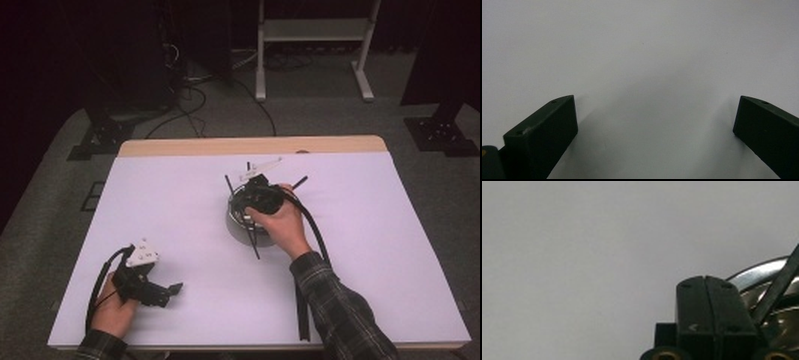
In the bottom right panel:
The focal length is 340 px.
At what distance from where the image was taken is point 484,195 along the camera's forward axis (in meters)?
0.264

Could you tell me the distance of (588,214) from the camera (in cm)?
23.2

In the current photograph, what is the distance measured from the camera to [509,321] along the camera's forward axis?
0.197m

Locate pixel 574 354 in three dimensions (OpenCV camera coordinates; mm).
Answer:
(-34, 44, 178)

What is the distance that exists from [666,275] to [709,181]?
7.9 centimetres

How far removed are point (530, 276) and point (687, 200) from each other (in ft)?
0.364

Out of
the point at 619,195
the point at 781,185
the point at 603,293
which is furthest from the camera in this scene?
the point at 619,195

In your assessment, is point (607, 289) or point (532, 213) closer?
point (607, 289)

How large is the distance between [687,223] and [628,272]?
0.049 metres

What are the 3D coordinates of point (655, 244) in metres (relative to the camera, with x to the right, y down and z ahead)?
(0.010, -0.016, 0.208)

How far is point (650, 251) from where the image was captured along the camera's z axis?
20.5cm

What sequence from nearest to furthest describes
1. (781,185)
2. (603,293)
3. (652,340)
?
(652,340)
(603,293)
(781,185)

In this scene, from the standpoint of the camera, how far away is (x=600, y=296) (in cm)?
19.4

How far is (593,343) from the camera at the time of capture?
0.588 ft

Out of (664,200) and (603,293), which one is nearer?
(603,293)

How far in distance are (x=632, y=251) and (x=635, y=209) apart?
35mm

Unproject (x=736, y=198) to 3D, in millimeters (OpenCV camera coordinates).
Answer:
(63, -47, 216)

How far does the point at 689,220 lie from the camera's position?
0.213m

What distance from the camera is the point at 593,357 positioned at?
0.574 feet

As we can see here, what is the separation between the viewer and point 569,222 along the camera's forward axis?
231 mm

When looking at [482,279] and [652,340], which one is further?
[482,279]

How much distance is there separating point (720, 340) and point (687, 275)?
0.386 ft

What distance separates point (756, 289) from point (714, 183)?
0.402ft
